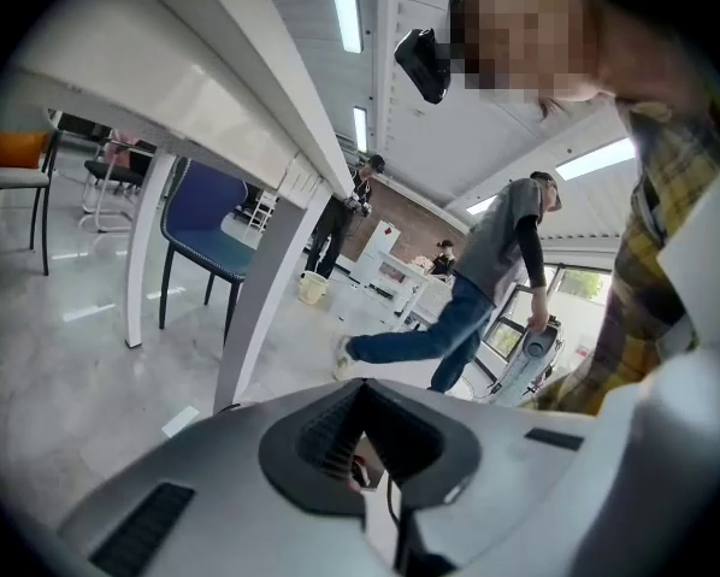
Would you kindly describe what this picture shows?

A tilted wide-angle view past a gripper shows a bright room with tables, chairs and several people, one of whom is walking along with a device in hand.

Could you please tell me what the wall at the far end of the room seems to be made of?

The far wall seems to be made of brick.

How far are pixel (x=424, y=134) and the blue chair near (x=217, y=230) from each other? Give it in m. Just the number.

3.12

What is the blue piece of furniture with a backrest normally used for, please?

Sitting on

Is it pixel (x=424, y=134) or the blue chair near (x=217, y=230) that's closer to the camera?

blue chair near (x=217, y=230)

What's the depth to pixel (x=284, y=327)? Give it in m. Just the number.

1.16

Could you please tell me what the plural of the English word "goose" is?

The plural of "goose" is "geese".

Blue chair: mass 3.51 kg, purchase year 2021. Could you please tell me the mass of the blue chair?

The blue chair has a mass of 3.51 kg.

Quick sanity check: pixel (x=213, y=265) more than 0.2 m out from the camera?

yes

